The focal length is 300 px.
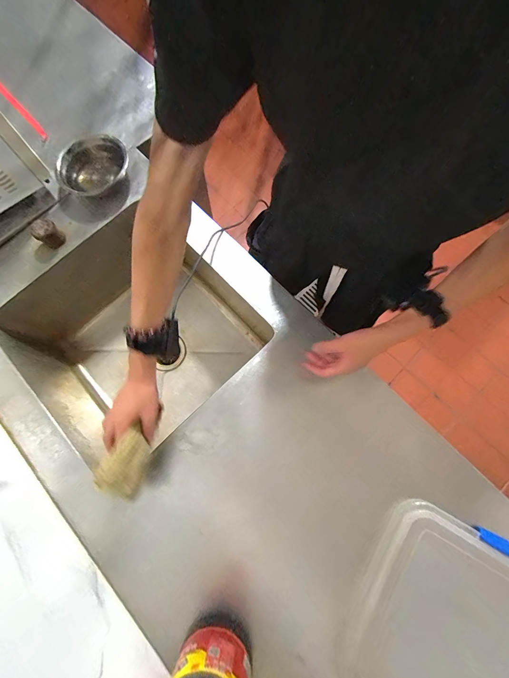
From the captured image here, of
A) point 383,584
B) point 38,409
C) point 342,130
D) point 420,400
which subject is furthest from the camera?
point 420,400

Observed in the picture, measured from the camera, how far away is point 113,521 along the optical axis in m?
0.549

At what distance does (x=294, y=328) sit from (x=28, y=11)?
3.805 feet

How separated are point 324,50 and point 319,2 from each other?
0.039 meters

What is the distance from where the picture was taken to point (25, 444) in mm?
582

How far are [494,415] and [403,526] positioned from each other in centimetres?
129.2

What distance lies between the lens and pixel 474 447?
4.446 ft

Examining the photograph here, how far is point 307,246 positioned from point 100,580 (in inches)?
27.42

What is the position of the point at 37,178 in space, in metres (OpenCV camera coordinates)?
(-0.486, -0.360, 0.666)

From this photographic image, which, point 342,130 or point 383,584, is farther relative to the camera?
point 383,584

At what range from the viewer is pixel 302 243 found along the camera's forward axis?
0.584 metres

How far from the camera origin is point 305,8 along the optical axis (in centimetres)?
30.5

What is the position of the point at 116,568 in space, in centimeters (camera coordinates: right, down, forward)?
(-23.8, 39.6, 51.4)

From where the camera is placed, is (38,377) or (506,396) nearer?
(38,377)

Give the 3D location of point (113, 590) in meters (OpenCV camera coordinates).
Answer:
(-0.236, 0.422, 0.500)

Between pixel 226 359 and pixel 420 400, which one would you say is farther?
pixel 420 400

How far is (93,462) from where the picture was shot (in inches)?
24.19

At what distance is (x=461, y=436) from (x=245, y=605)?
4.115ft

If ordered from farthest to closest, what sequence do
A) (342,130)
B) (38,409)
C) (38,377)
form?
(38,377) > (38,409) > (342,130)

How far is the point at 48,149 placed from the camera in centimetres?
76.6

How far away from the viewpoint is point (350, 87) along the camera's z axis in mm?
367

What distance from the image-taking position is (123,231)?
74.3cm

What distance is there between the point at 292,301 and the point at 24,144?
63.5 centimetres
